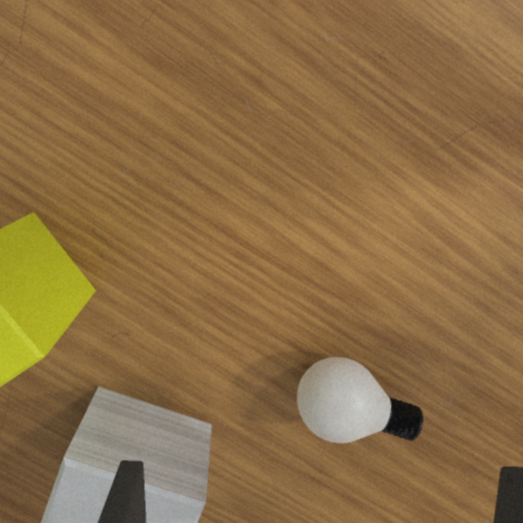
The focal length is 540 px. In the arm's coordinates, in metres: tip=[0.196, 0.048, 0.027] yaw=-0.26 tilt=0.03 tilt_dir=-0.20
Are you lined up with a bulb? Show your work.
Bulb: at (352, 404)
Where the gripper would land: (288, 362)
Offset right in the image ≈ 0.018 m
Offset up in the image ≈ -0.001 m
Image right, in the arm's axes = (cos(yaw), sin(yaw)) = (cos(-0.26), sin(-0.26)) = (0.966, -0.257)
Image up, in the arm's axes = (-sin(yaw), cos(yaw)) = (0.257, 0.966)
Move = offset right · image right + offset up · image up = 0.018 · (0.966, -0.257) + (-0.001) · (0.257, 0.966) = (0.017, -0.006) m
Goal = tip + move = (0.196, 0.048) + (0.017, -0.006) = (0.213, 0.042) m
Length of the move = √(0.017² + (-0.006)²) = 0.018 m
Lined up (within 0.02 m)? 0.018 < 0.02, so yes
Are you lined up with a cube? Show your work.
Cube: at (133, 437)
Where the gripper would land: (288, 362)
Offset right in the image ≈ -0.051 m
Offset up in the image ≈ -0.015 m
Image right, in the arm's axes = (cos(yaw), sin(yaw)) = (cos(-0.26), sin(-0.26)) = (0.966, -0.257)
Image up, in the arm's axes = (-sin(yaw), cos(yaw)) = (0.257, 0.966)
Move = offset right · image right + offset up · image up = -0.051 · (0.966, -0.257) + (-0.015) · (0.257, 0.966) = (-0.053, -0.001) m
Goal = tip + move = (0.196, 0.048) + (-0.053, -0.001) = (0.143, 0.047) m
Length of the move = √((-0.053)² + (-0.001)²) = 0.053 m
Lined up (within 0.02 m)? 0.053 ≥ 0.02, so no
